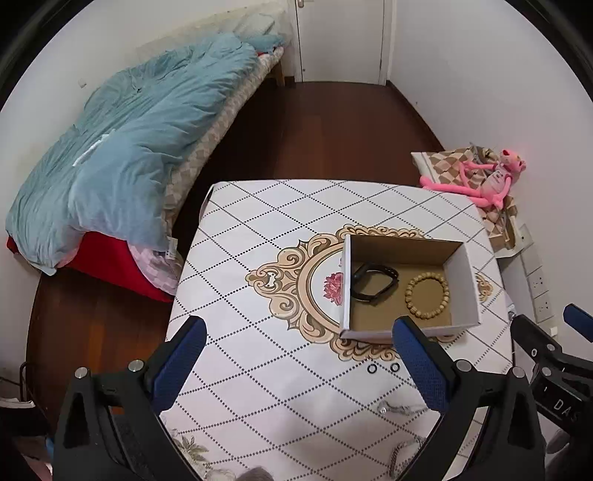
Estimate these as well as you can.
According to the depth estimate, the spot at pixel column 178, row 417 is two hundred twenty-seven millimetres from the camera.
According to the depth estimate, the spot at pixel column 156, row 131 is three hundred eighty-eight millimetres from the camera.
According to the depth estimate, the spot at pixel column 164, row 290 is five hundred sixteen millimetres from the camera.
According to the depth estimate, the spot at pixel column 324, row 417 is two hundred thirty millimetres from the camera.
